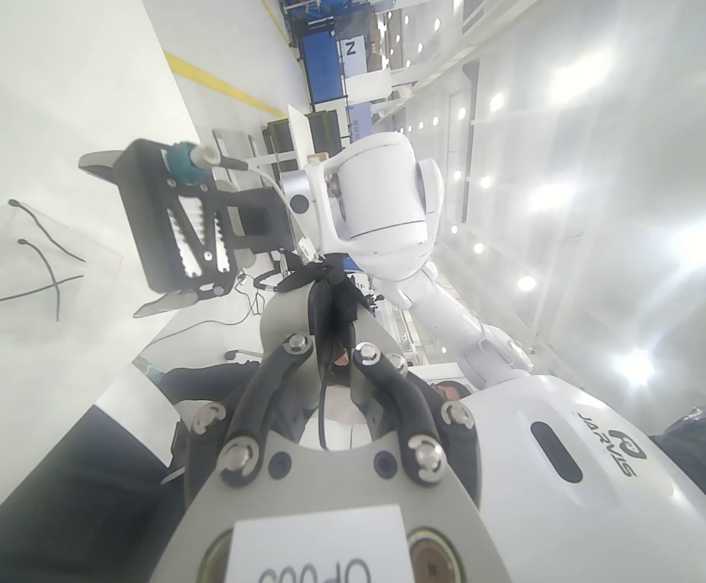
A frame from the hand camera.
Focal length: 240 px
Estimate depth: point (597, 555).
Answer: 244 mm.
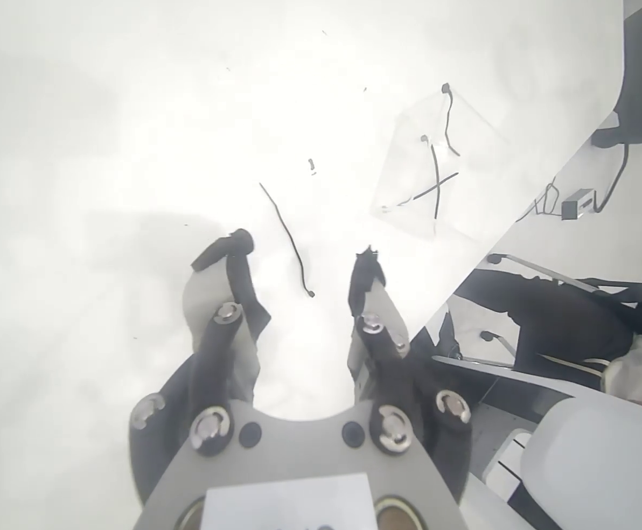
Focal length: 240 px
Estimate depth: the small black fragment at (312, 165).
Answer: 182 mm.
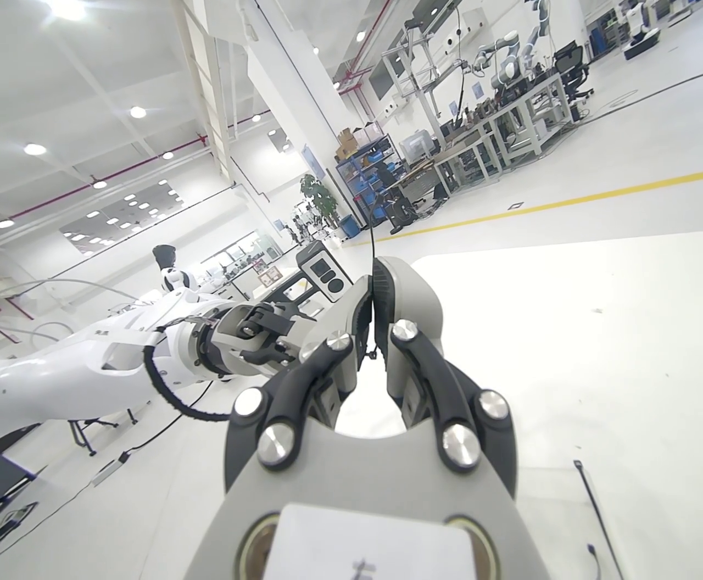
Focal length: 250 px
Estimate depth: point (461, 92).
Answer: 4285 mm.
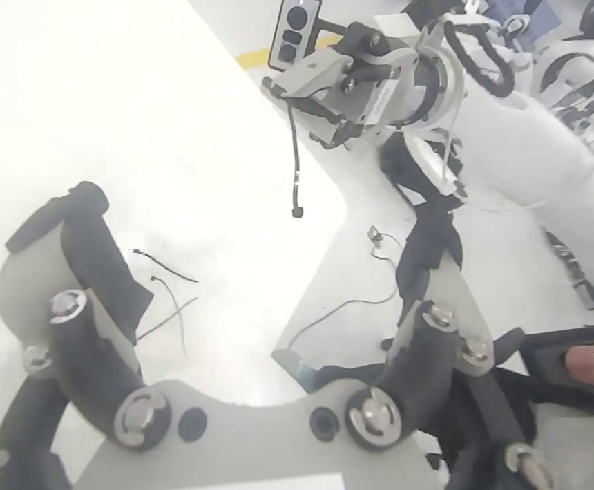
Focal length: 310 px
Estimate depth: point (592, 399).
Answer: 858 mm.
